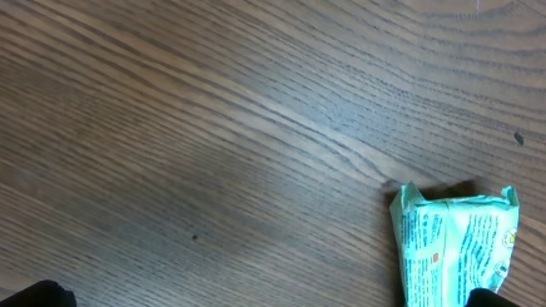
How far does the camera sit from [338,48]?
0.824 feet

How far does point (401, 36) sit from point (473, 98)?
0.063 m

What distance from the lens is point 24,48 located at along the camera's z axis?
0.231 meters

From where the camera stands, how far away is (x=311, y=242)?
0.261 metres

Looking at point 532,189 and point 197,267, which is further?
point 532,189

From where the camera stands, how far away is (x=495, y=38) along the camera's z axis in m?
0.262

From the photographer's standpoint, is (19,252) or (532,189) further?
(532,189)

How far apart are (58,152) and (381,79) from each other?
0.201 meters

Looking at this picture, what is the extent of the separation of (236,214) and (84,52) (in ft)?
0.432

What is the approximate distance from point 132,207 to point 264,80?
4.41 inches

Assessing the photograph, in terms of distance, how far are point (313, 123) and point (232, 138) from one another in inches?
2.01

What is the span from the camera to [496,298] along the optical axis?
0.279ft

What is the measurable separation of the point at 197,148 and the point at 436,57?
0.525ft

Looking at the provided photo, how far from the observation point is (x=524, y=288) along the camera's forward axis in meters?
0.282

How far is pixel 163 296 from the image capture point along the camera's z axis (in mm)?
254

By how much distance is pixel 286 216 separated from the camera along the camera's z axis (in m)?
0.258

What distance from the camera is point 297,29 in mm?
247

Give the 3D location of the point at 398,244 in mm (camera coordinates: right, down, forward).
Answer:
(77, 56, 249)

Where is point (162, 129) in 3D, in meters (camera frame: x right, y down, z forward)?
(-0.067, -0.014, 0.244)

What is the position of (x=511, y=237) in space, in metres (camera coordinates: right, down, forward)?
(0.143, 0.050, 0.244)
